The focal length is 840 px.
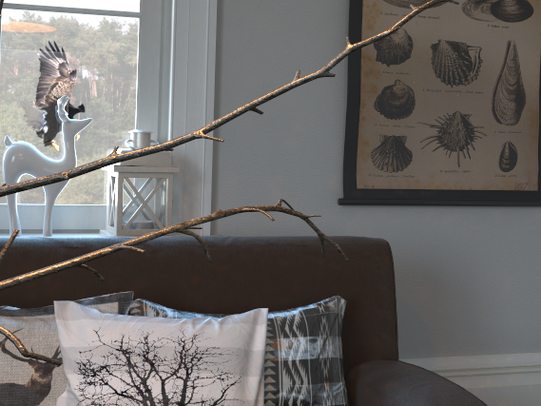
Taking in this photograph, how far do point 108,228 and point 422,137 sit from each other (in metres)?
1.07

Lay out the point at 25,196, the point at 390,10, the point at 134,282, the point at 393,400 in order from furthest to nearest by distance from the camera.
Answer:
1. the point at 390,10
2. the point at 25,196
3. the point at 134,282
4. the point at 393,400

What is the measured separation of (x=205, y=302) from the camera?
2.05 meters

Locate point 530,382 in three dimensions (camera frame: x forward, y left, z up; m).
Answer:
(2.99, -0.91, -0.63)

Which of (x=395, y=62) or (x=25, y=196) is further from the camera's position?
(x=395, y=62)

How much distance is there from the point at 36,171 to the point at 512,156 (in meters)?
1.59

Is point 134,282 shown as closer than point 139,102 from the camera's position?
Yes

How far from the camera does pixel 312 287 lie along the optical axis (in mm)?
2126

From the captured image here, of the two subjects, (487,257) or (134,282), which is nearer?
(134,282)

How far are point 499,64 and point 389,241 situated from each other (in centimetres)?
72

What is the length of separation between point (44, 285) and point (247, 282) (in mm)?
477

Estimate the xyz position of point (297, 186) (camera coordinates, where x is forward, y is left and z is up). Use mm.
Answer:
(2746, -87, 53)

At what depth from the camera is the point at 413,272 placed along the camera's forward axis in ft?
9.44

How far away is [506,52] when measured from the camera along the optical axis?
113 inches

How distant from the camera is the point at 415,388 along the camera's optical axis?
1857mm

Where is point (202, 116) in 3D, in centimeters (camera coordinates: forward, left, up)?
(262, 21, 27)

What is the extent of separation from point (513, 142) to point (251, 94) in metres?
0.94

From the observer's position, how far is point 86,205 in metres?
2.62

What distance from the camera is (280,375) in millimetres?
1891

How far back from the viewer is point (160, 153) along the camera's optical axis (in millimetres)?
2457

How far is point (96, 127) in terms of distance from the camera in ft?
8.57

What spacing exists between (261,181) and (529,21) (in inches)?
43.3

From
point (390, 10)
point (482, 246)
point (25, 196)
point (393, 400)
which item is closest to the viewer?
point (393, 400)
